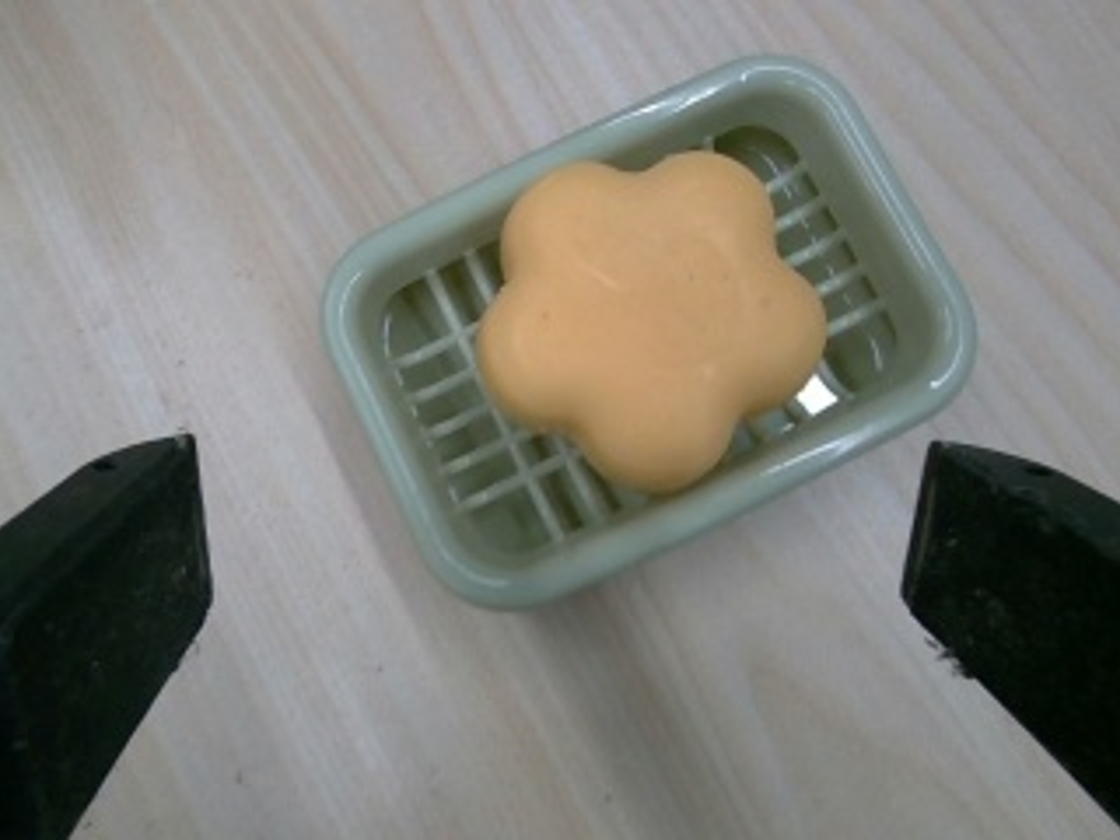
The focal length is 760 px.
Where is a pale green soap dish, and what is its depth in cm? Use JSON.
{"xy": [400, 400], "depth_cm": 16.2}
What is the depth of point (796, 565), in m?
0.179
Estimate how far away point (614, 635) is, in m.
0.179
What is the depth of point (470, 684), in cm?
18.0
